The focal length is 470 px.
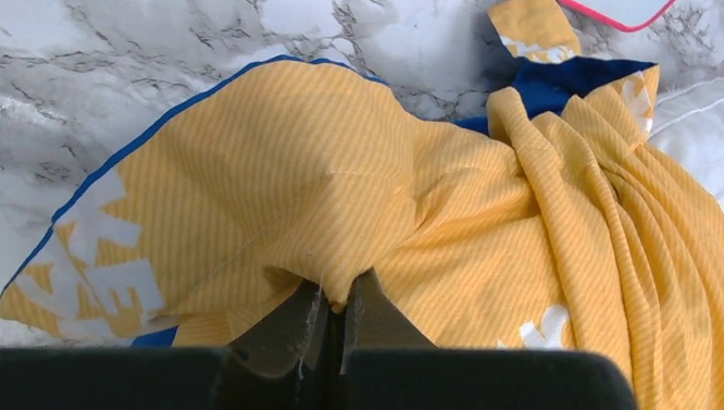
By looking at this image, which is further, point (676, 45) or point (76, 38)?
point (676, 45)

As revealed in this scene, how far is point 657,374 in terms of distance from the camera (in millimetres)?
187

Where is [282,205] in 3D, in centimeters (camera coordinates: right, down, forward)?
(-2.2, 0.0, 13.2)

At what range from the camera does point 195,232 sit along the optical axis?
147 millimetres

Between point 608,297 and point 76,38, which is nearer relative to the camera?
point 608,297

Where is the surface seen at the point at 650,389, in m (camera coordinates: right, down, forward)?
(0.116, 0.074, 0.185)

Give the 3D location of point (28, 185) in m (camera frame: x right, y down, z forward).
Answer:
(-0.176, -0.010, 0.248)

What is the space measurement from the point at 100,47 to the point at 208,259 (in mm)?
178

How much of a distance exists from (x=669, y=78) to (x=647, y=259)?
0.45 metres

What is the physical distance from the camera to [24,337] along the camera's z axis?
254 mm

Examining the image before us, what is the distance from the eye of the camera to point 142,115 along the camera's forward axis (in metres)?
0.27

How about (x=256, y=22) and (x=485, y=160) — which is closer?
(x=485, y=160)

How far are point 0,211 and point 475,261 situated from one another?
0.24 metres

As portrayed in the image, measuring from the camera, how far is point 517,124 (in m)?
0.23

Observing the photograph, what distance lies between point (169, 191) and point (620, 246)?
0.18 m

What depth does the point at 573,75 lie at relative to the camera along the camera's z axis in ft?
1.01

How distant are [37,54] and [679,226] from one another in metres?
0.34

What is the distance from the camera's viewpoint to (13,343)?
25.2cm

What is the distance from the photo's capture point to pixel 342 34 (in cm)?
33.1

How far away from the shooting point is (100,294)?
156 mm

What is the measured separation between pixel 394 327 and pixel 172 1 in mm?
260

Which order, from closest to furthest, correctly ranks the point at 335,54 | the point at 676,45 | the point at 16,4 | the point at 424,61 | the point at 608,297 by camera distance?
1. the point at 608,297
2. the point at 16,4
3. the point at 335,54
4. the point at 424,61
5. the point at 676,45

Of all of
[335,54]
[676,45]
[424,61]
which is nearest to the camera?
[335,54]
